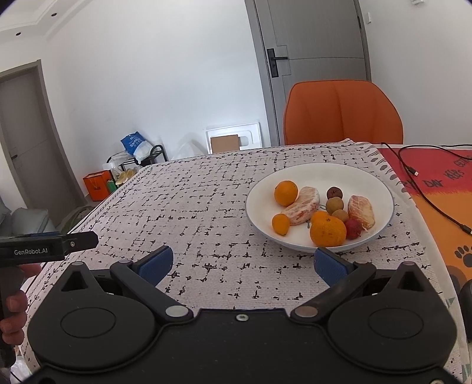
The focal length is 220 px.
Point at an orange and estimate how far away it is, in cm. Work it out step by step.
Position in the image: (286, 193)
Endpoints: (277, 202), (295, 184)
Apparent span = √((295 - 277)² + (202 - 184)²) = 25 px
True span ≈ 3.7 cm
Distance from the camera = focal length × true span / apparent span = 220 × 3.7 / 25 = 32.6 cm
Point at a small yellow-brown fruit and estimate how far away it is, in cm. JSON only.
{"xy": [335, 203], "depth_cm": 27.6}
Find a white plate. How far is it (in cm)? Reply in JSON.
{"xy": [353, 180], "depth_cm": 31.7}
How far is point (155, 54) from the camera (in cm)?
151.9
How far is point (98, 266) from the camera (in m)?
0.285
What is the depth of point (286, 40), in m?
1.313
